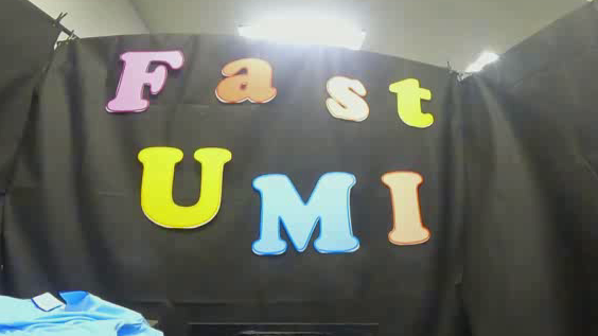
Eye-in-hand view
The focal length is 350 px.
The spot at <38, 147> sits 37.8 in from the camera.
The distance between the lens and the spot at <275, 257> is 41.6 in.
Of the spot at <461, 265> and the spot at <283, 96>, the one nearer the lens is the spot at <461, 265>.
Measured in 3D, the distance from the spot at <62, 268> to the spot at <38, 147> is 18.9 in.
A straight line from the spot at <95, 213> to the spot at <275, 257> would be 24.6 in long.
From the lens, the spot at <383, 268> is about 42.0 in away.
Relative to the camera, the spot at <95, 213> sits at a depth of 39.4 in.
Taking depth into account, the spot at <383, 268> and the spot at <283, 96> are 31.2 in apart.
